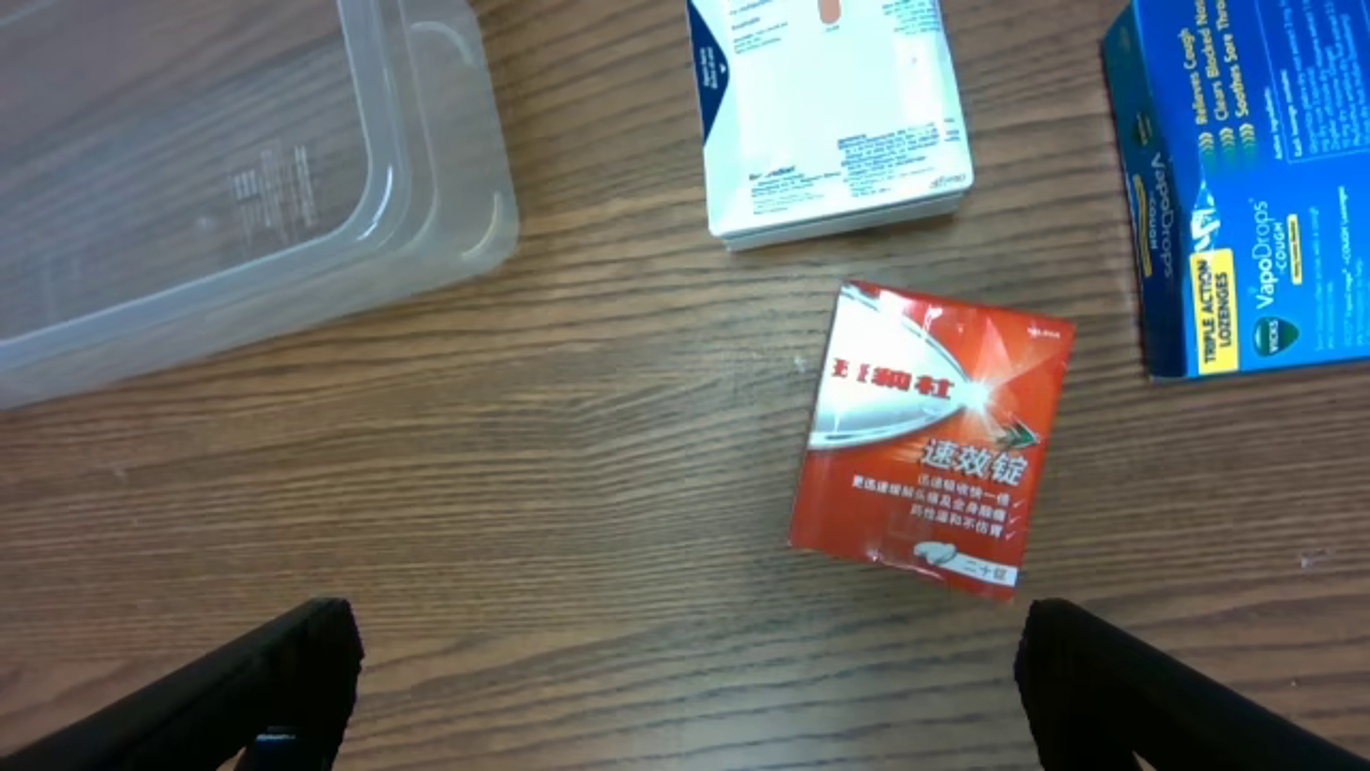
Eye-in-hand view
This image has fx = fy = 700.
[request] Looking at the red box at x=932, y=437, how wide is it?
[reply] 0.067m
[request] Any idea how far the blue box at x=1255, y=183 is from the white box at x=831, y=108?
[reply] 0.117m
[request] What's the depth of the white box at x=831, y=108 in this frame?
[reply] 0.210m
